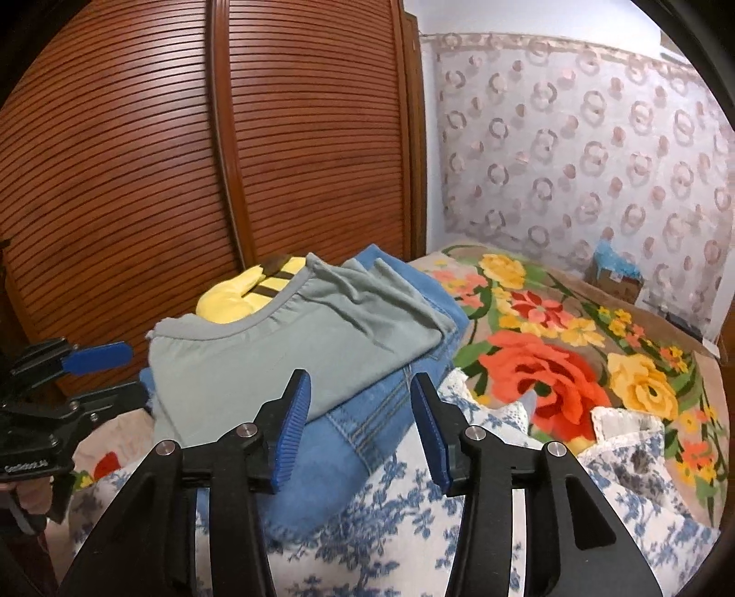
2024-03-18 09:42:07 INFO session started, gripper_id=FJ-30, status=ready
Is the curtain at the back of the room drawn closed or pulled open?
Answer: Drawn closed
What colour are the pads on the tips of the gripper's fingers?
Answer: Blue
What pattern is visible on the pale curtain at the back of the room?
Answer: Rings and dots
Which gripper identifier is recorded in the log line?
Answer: The recorded gripper identifier is FJ-30.
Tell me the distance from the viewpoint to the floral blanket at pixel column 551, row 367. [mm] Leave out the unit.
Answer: 611
